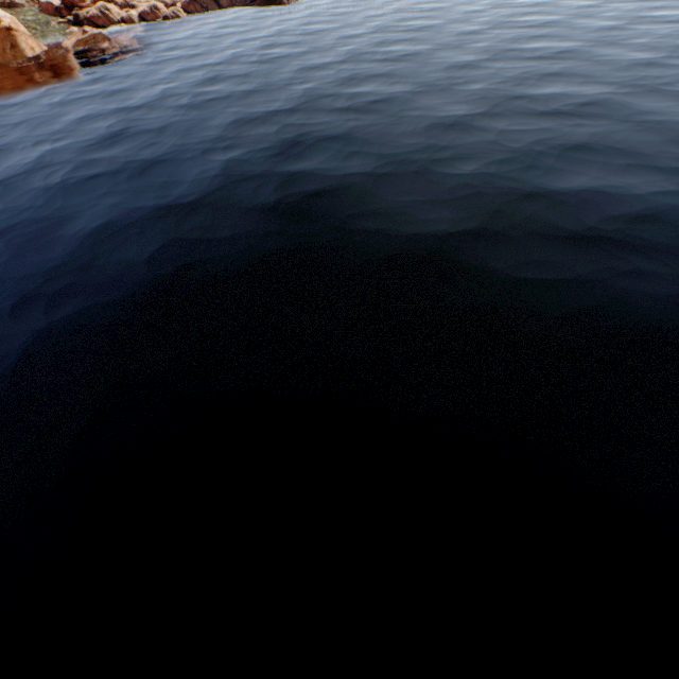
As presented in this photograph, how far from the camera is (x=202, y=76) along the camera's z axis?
4844 centimetres

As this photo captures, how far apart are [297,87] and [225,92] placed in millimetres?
9116

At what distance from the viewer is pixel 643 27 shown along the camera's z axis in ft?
164

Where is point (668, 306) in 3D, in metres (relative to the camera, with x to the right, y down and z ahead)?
(15.13, -1.54, 15.59)

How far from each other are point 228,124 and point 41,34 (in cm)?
8688

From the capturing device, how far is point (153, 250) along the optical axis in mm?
21203

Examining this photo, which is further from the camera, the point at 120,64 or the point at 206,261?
the point at 120,64

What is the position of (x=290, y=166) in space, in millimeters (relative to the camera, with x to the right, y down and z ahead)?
(-4028, -14163, 27719)

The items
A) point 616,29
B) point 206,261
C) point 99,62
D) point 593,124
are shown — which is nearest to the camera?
point 206,261

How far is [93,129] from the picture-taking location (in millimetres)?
36812

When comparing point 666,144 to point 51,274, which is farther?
point 666,144

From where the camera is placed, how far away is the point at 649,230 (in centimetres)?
1919

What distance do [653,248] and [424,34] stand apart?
2378 inches

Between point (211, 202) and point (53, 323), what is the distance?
42.3 feet

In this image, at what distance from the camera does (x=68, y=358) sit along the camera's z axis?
15961 millimetres

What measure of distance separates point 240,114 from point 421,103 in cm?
1941

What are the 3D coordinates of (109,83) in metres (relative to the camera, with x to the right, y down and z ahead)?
(-33.79, -37.69, 49.94)

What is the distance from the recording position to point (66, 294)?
19078 mm

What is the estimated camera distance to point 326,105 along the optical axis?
36875mm

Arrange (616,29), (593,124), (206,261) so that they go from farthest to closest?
(616,29) → (593,124) → (206,261)

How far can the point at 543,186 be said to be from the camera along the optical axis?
23000 millimetres

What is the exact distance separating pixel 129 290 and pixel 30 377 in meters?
6.13

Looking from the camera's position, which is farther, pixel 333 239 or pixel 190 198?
pixel 190 198
